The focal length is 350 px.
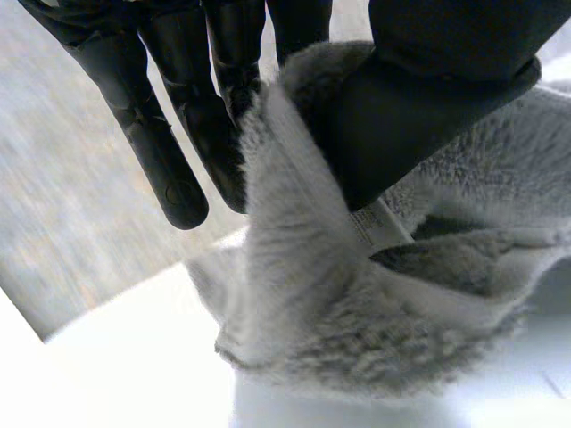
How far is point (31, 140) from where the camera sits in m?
0.52

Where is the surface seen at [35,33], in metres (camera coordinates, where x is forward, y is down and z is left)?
(0.506, -0.268, 0.365)

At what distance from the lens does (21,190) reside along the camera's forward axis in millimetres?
528

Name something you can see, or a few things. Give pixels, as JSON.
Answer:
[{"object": "fluffy towel", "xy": [303, 294]}]

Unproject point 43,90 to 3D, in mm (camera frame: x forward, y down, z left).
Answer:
(517, -189, 362)

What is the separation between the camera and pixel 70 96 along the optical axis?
1.733ft

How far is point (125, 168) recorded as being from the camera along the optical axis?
1.844ft

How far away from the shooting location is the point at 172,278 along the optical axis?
0.52m

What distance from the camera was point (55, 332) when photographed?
558mm

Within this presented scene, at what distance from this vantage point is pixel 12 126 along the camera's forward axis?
0.51 meters

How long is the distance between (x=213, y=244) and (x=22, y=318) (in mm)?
309

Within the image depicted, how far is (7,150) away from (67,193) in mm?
99

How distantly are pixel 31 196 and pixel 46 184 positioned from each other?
0.03 m

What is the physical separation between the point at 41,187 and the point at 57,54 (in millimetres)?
201

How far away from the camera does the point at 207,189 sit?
59.9 centimetres
